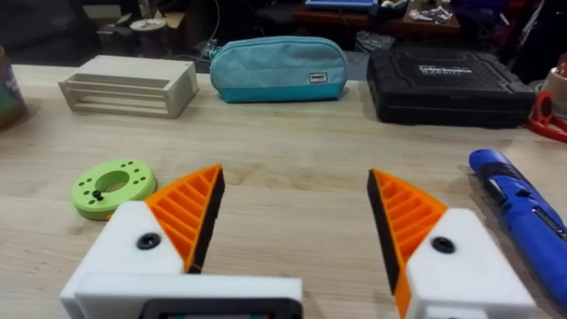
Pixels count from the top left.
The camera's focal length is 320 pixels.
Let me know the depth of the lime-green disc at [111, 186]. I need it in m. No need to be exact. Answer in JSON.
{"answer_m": 0.40}
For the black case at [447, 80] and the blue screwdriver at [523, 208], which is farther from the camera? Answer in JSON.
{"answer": "black case"}
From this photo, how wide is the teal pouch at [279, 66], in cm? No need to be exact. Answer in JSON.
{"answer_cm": 11}
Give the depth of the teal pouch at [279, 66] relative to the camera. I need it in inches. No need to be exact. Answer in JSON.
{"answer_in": 22}
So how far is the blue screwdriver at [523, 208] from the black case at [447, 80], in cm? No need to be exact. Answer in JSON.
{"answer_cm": 24}
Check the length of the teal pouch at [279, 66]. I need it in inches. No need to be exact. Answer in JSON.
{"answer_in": 9}
